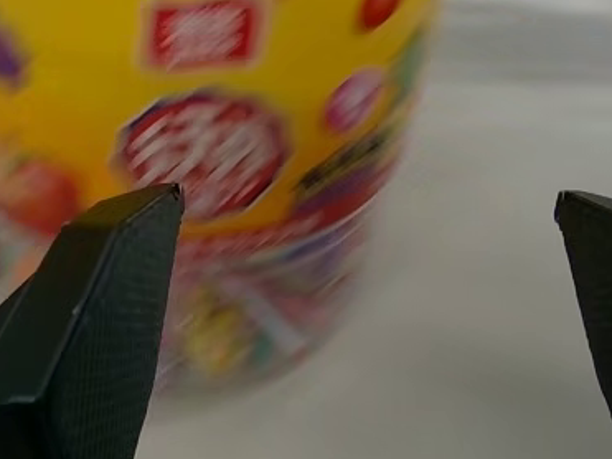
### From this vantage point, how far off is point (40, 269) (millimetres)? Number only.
72

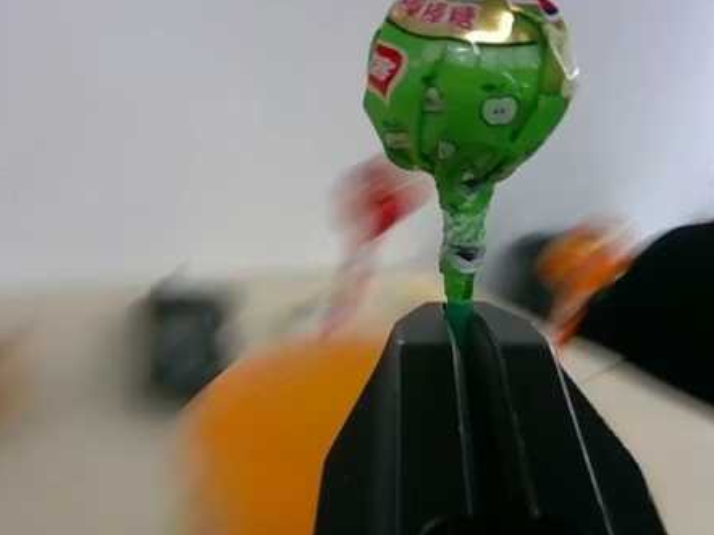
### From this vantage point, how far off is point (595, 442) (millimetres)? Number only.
63

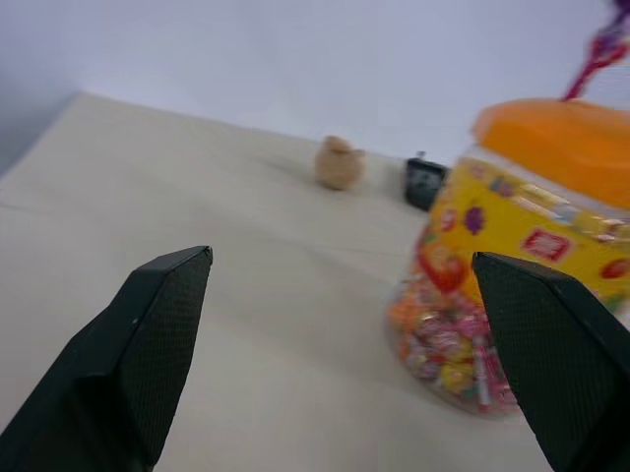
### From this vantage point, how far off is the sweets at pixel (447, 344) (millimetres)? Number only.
264

